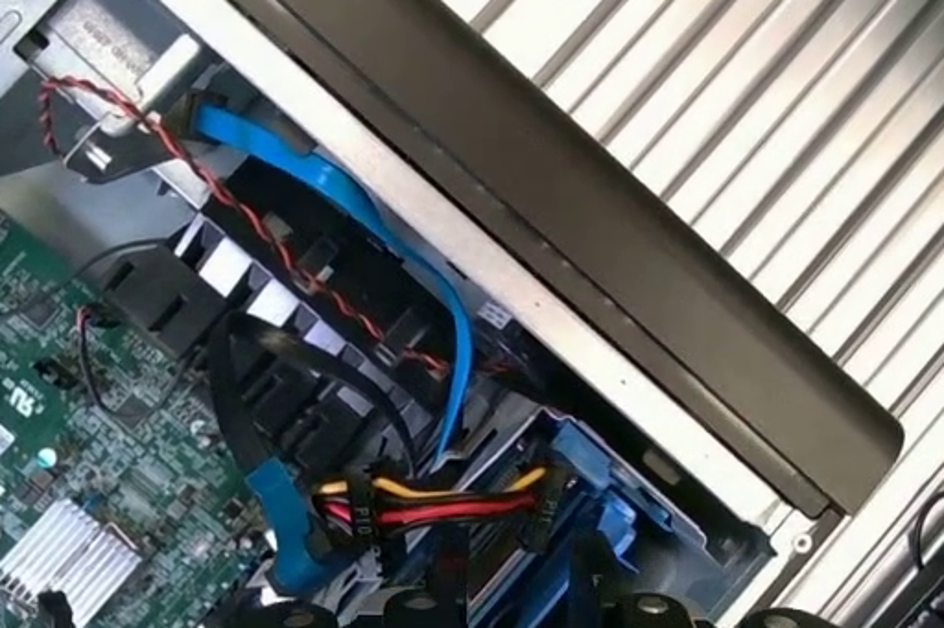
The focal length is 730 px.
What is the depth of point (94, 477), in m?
0.32
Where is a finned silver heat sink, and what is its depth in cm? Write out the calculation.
Location: (63, 557)
Opposite edges: (28, 529), (108, 600)
Size in pixels = sqrt((108 - 28)^2 + (600 - 529)^2) = 107 px
True size: about 4.5 cm
Distance = focal length * true size / size in pixels = 730 * 4.5 / 107 = 30.7 cm
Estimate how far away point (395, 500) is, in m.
0.15
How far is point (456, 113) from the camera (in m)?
0.17
